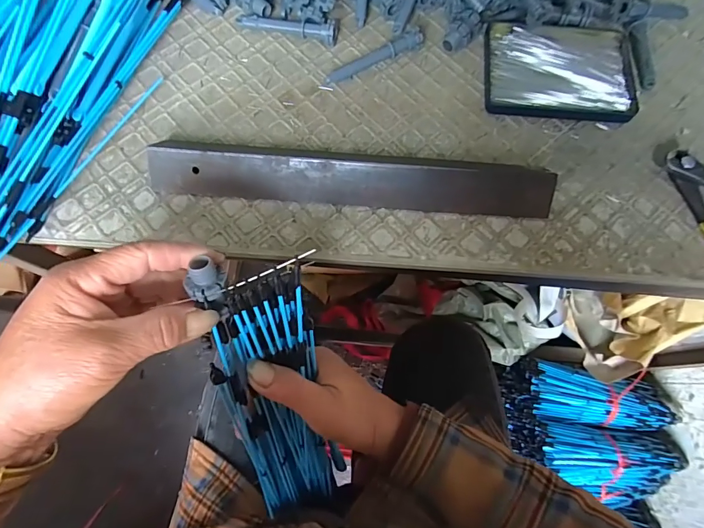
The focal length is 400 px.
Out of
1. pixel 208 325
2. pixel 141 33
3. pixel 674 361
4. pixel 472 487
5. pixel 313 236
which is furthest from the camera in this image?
pixel 674 361

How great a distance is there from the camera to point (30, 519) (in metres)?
1.127

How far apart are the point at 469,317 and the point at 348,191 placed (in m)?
0.716

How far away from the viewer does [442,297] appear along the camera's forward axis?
3.157ft

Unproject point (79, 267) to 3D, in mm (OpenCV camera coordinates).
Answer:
(-137, 2, 201)

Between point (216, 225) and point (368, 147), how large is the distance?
142 mm

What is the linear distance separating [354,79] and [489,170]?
15.0cm

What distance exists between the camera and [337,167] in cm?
30.9

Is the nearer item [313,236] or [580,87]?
[313,236]

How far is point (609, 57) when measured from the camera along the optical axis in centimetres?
36.7

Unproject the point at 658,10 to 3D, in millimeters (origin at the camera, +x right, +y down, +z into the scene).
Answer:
(299, -247, 391)

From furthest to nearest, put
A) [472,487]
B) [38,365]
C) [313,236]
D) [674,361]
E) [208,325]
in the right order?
[674,361] → [313,236] → [472,487] → [208,325] → [38,365]

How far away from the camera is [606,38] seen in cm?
37.1

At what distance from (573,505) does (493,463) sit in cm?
5.1

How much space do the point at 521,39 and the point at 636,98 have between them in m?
0.114

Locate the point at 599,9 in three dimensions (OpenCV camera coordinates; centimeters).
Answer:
(23.3, -23.9, 37.6)

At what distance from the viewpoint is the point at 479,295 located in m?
0.928

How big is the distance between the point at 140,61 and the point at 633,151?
0.438 meters

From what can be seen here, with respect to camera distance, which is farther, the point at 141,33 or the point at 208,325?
the point at 141,33

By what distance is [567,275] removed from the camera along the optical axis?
0.315 meters

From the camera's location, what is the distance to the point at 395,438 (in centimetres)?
28.1

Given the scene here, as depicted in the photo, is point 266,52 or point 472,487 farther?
point 266,52

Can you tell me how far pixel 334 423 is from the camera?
26.7 centimetres
